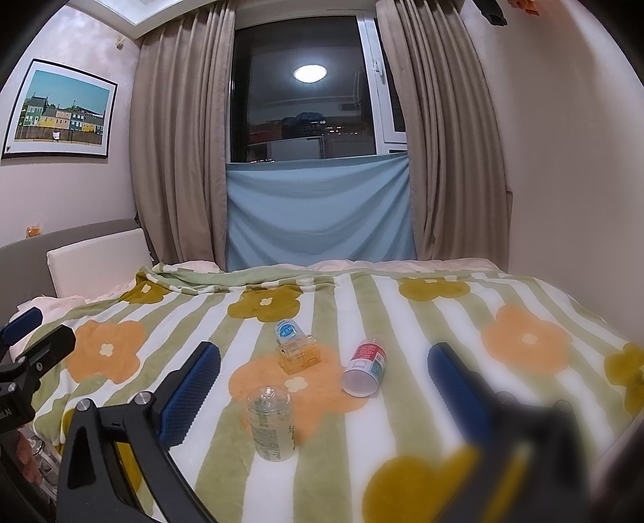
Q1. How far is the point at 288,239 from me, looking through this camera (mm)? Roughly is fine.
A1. 1355 millimeters

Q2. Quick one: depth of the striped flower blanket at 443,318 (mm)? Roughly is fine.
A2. 591 millimeters

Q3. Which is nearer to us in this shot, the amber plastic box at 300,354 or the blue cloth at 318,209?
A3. the amber plastic box

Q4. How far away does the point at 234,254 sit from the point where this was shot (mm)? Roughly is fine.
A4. 1374 millimeters

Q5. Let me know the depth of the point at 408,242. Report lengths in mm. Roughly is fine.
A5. 1362 millimeters

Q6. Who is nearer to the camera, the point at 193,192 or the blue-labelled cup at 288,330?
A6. the blue-labelled cup at 288,330

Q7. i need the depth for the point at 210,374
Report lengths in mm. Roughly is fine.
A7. 96 millimeters

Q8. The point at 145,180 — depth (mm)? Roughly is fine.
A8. 1053 millimeters

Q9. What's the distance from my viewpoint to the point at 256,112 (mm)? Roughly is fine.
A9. 1276 millimeters

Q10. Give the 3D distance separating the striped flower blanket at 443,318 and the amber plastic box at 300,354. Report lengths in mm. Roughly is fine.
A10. 380 millimeters

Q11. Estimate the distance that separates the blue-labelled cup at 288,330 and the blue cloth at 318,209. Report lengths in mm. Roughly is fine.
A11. 905 millimeters

